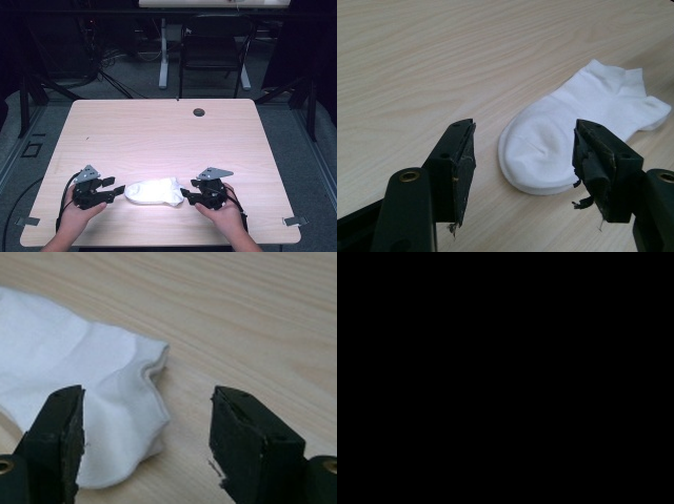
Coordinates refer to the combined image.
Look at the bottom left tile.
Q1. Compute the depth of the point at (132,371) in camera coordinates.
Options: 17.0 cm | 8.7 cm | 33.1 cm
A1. 17.0 cm

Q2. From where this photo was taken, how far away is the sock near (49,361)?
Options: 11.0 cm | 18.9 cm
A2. 18.9 cm

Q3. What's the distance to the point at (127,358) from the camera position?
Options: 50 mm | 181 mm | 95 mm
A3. 181 mm

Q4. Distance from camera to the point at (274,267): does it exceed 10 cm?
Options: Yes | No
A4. Yes

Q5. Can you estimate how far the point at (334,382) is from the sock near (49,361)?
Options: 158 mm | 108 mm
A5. 158 mm

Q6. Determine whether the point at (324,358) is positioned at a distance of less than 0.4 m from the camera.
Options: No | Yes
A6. Yes

